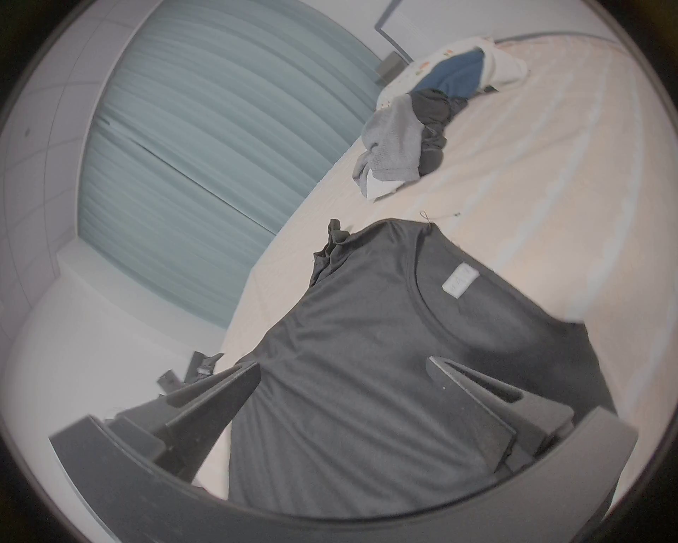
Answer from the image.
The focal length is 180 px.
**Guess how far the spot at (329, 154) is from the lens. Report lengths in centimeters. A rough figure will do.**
129 centimeters

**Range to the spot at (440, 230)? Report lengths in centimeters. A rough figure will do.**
20 centimeters

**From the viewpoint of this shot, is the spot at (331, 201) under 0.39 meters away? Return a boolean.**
False

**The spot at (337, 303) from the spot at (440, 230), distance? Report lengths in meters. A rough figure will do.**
0.18 meters

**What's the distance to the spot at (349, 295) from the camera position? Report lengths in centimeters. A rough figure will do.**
27 centimeters

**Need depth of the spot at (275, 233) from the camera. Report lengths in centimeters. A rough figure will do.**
159 centimeters

